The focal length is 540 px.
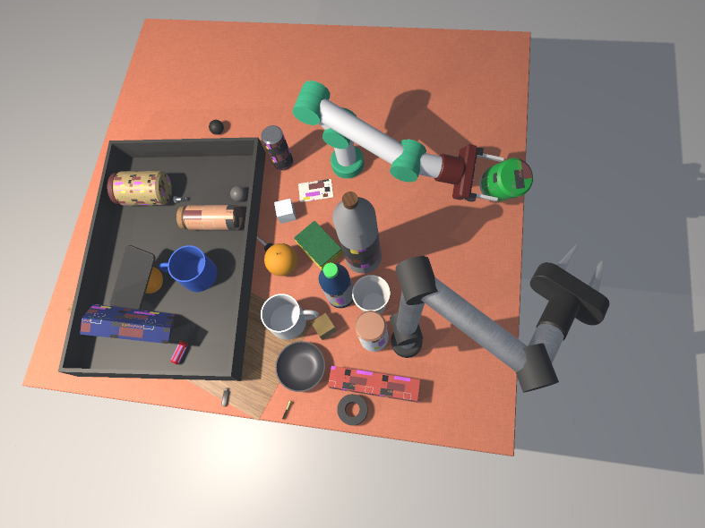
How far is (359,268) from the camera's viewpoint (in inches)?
49.14

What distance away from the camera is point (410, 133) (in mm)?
1403

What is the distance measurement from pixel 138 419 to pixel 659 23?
8.500 feet

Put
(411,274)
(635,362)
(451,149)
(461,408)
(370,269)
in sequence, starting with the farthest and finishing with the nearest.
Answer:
(635,362) > (451,149) > (370,269) > (461,408) > (411,274)

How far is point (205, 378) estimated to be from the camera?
120.0 cm

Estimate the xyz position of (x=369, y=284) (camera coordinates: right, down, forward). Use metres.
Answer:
(0.039, 0.046, 1.220)

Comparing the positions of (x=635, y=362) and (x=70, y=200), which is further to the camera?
(x=70, y=200)

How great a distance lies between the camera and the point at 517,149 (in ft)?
4.446

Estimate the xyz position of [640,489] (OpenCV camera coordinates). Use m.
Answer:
(0.894, 0.701, 1.665)

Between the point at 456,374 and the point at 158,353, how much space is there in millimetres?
695

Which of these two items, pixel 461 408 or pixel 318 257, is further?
pixel 318 257

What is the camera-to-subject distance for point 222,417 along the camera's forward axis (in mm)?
1871

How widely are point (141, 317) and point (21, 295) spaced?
1.223 m

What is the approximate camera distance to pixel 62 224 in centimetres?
220.5

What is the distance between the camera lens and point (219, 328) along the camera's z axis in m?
1.271

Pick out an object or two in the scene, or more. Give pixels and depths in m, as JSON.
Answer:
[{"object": "phone", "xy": [133, 278], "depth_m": 1.259}, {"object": "card", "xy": [315, 190], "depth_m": 1.374}, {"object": "bottle", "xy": [336, 285], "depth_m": 1.129}, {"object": "box", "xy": [374, 384], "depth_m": 1.160}]

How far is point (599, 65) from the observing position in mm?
2198

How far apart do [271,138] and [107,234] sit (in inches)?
19.72
